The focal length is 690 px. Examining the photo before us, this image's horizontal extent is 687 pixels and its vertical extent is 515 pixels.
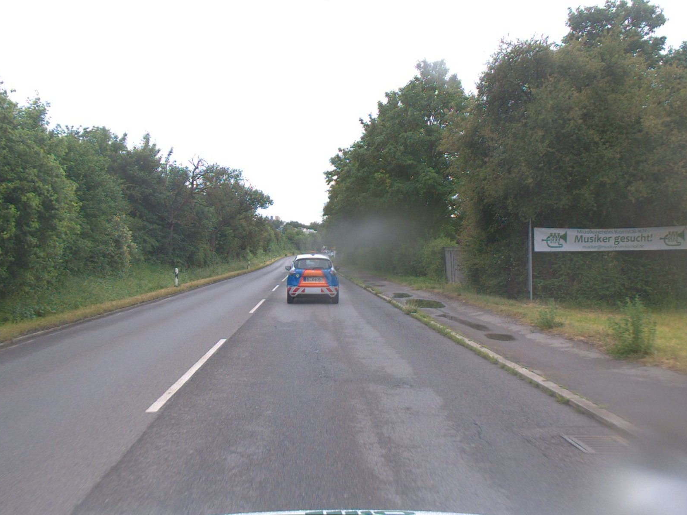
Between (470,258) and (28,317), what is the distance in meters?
14.4

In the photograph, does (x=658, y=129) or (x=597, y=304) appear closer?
(x=658, y=129)

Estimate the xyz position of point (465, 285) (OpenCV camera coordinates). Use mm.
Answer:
(4985, 1091, 28455)

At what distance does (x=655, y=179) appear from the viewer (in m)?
20.6

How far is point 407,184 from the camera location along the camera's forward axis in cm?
4649

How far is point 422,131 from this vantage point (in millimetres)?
45994

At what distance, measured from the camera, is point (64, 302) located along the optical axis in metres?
23.0

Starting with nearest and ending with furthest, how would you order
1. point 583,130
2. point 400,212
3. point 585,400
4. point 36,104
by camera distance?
point 585,400, point 583,130, point 36,104, point 400,212

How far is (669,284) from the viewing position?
21643mm

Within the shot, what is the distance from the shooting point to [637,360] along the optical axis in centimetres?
991

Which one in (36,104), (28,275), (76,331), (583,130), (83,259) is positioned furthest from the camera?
(83,259)

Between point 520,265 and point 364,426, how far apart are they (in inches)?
640

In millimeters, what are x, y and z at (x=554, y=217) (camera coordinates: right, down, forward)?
(6460, -1158, 21404)

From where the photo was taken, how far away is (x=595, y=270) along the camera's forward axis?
70.8ft

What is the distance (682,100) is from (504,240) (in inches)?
267

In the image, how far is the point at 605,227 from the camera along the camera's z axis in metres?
21.8

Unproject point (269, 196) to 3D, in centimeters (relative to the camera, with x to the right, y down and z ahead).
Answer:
(-780, -608, 7233)

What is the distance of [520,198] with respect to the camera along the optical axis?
2075 centimetres

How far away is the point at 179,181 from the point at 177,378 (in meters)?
46.3

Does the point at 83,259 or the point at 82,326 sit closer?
the point at 82,326

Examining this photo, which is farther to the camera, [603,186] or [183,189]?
[183,189]

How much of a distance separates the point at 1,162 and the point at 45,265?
310 centimetres

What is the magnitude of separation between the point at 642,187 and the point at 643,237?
217cm
